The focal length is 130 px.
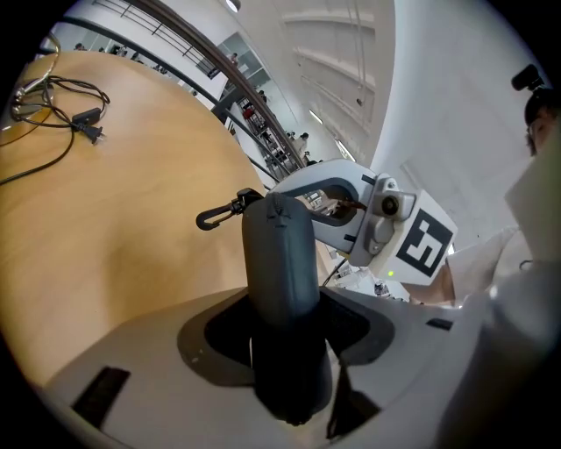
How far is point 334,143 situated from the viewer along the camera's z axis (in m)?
4.816

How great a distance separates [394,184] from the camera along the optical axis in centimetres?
10.5

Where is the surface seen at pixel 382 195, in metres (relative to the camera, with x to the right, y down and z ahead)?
(0.097, -0.029, 0.108)

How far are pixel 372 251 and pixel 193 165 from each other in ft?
1.317

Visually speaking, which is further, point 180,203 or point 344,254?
point 180,203

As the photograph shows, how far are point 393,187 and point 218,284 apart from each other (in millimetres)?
291

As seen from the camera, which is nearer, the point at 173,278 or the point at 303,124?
the point at 173,278

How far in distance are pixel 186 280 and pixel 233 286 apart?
0.317 ft

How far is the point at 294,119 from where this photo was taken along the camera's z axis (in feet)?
16.366

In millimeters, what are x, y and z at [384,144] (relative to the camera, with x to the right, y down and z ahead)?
(1665, -1314, 1643)

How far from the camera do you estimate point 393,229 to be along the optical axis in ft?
0.359

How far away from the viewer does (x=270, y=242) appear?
0.071 m

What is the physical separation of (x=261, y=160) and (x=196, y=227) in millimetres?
3939

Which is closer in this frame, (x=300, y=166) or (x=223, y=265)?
(x=223, y=265)

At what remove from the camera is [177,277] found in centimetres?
16.0

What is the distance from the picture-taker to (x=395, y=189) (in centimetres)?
10.6

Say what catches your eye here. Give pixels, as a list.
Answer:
- clip [219,214]

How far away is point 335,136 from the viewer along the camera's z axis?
15.876 feet
